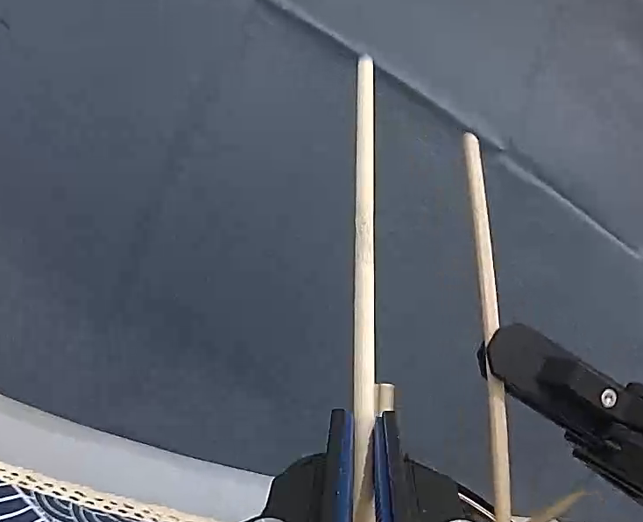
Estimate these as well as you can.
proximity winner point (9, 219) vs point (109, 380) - Point (9, 219)
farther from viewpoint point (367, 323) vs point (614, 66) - Point (614, 66)
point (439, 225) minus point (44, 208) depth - 82mm
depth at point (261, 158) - 332mm
